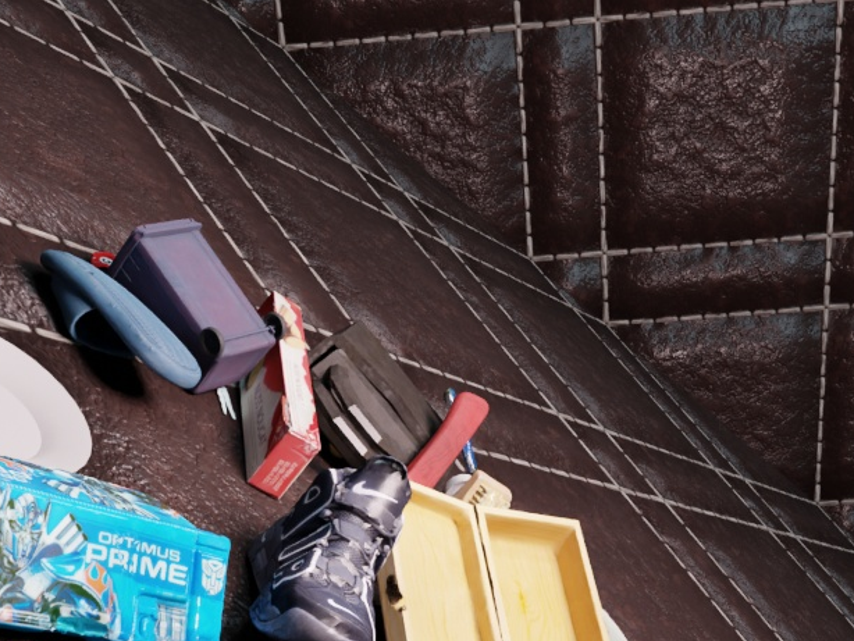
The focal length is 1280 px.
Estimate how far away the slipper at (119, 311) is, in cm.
117.1
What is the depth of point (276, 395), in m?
1.257
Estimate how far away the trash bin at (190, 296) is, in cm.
125.2
